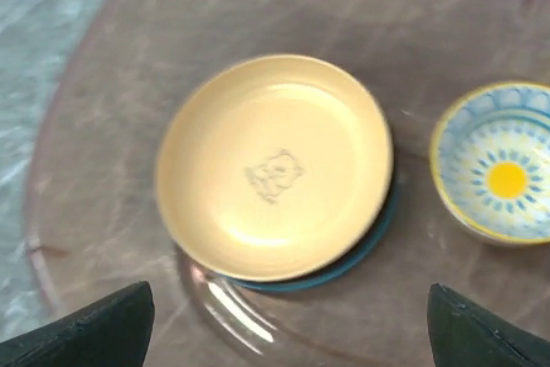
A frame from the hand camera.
- Where is the sun-patterned bowl at (521,155) left-right relative to the gripper fingers, and how far? Give it in cm.
- 17.6 cm to the right
- Where is the yellow-orange plate at (275,164) left-right relative to the gripper fingers, and how far? Give it in cm.
- 2.3 cm to the left
- What's the distance from my viewpoint to the sun-patterned bowl at (521,155)? Give it in cm.
- 38.4 cm
